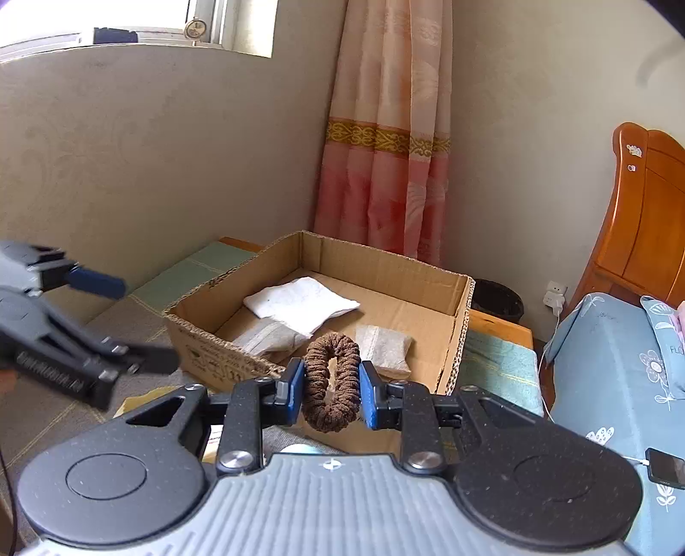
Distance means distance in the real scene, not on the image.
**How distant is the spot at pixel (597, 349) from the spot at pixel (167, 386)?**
Approx. 97.9 cm

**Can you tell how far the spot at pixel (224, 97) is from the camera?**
Approx. 46.3 cm

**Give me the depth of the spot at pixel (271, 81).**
Approx. 54.8 cm

